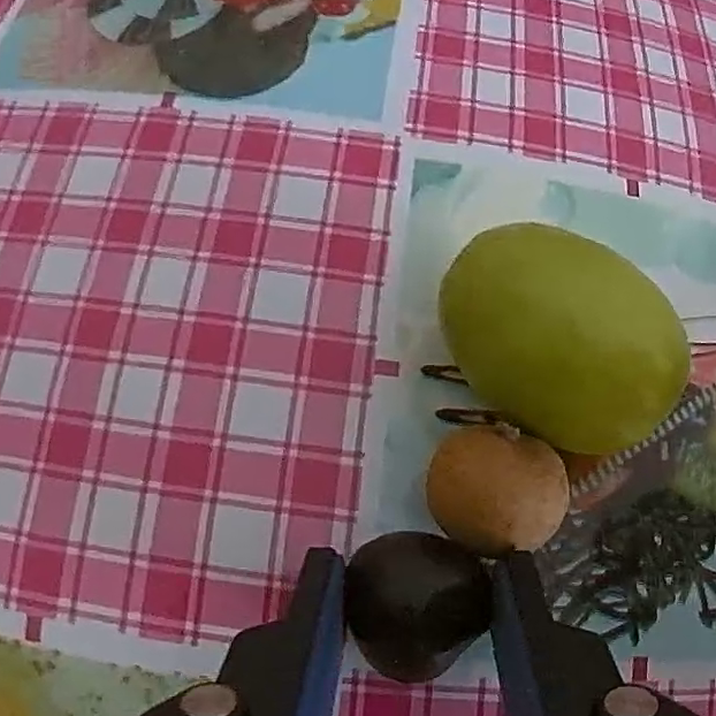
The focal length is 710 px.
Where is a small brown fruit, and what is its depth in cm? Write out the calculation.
Position in the image: (496, 490)
Endpoints: (430, 458), (561, 521)
Apparent size = √((561 - 430)² + (521 - 458)²) = 145 px
Actual size ≈ 2.7 cm
Depth = focal length · actual size / apparent size = 710 · 2.7 / 145 = 13.2 cm
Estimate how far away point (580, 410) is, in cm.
12.4
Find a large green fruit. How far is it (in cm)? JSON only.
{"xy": [562, 335], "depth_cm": 12.1}
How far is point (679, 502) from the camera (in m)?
0.149
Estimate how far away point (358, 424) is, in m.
0.145
